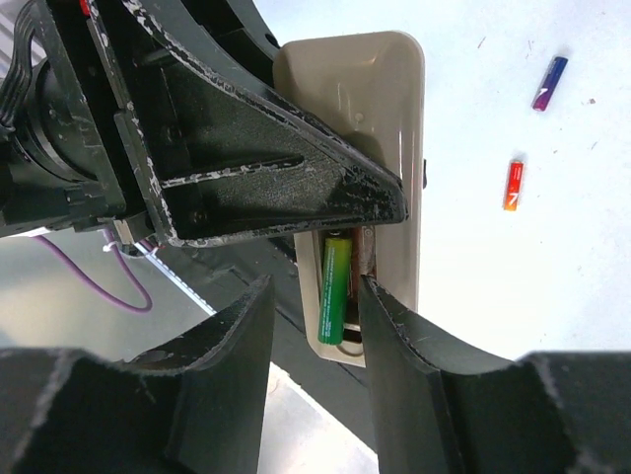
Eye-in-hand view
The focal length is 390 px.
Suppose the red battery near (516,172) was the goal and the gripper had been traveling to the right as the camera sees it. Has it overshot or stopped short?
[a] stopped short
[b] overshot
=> [a]
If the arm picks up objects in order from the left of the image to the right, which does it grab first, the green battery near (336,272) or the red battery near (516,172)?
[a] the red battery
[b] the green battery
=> [b]
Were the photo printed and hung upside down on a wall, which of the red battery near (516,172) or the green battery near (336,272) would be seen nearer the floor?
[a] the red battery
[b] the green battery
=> [a]
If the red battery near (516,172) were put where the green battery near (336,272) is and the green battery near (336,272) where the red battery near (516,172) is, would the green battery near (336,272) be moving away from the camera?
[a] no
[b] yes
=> [b]
